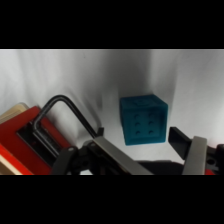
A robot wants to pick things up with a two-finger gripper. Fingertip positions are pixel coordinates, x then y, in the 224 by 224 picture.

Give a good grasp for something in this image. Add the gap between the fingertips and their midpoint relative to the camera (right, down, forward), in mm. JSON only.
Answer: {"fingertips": [[112, 121], [168, 116]], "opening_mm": 85, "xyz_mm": [43, 9, 185]}

